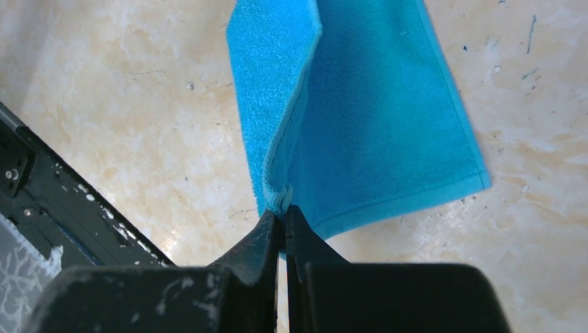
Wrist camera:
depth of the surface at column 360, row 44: 22.5 centimeters.
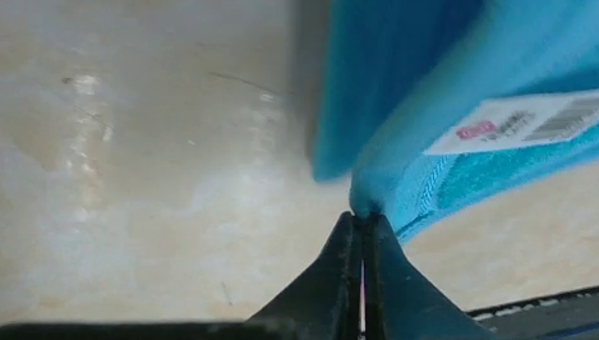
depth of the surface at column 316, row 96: 14.0 centimeters.
